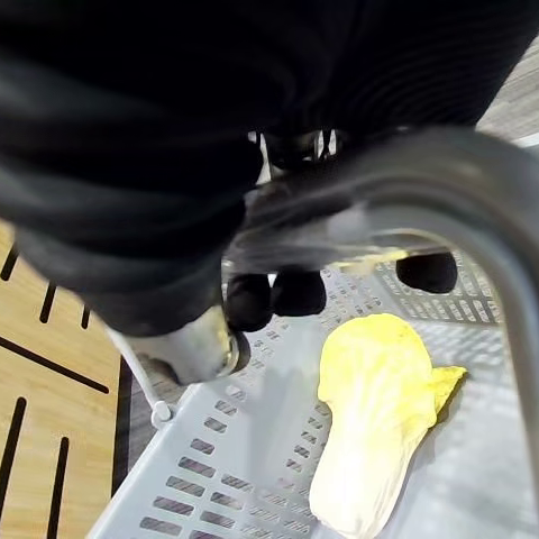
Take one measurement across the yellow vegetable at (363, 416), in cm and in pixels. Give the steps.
Physical span ≈ 16.9 cm
Edges: (314, 512), (410, 327)
Span in pixels = √((410 − 314)² + (512 − 327)²) = 208 px
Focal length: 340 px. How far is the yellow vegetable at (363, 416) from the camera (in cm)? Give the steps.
Depth = focal length × physical span ÷ span in pixels = 340 × 16.9 ÷ 208 = 27.6 cm
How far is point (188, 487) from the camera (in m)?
0.239
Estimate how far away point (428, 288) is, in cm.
11.9
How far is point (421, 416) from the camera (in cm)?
27.9
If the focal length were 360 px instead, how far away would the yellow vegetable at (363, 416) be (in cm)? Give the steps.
Depth = focal length × physical span ÷ span in pixels = 360 × 16.9 ÷ 208 = 29.2 cm
